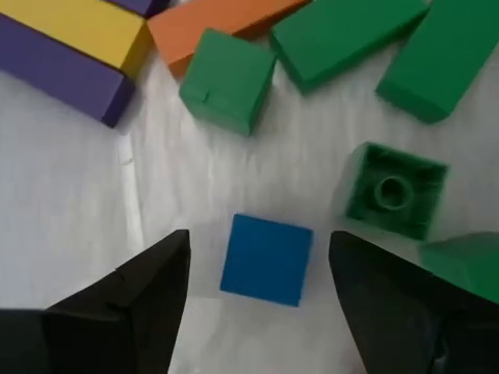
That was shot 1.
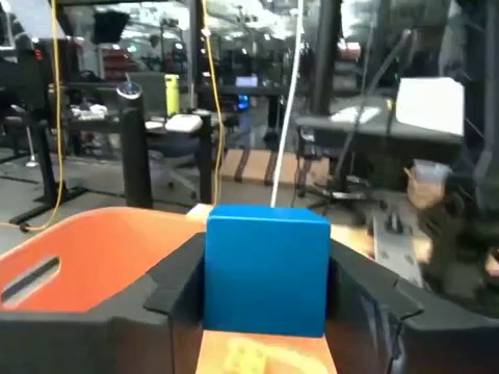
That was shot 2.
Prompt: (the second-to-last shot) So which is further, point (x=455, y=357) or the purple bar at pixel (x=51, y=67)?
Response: the purple bar at pixel (x=51, y=67)

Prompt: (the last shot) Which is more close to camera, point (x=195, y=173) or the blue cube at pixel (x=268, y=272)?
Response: the blue cube at pixel (x=268, y=272)

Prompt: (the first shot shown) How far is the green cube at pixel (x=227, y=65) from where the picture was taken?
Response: 12.9cm

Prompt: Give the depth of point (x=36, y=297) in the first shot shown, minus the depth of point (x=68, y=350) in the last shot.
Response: 11.9cm

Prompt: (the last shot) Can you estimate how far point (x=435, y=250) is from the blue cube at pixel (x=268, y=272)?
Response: 38.0cm

